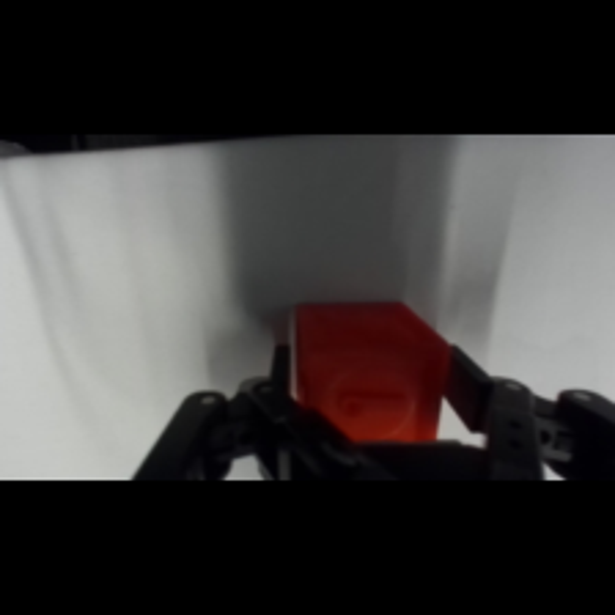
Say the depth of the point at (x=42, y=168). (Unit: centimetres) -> 14.3 cm.
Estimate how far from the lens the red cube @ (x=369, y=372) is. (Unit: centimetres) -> 11.9 cm.
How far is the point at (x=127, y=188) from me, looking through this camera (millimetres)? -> 147 mm.
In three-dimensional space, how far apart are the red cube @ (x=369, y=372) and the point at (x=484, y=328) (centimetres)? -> 9.3 cm.
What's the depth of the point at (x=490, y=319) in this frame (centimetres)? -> 17.5 cm.
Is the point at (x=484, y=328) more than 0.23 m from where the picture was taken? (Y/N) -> N.
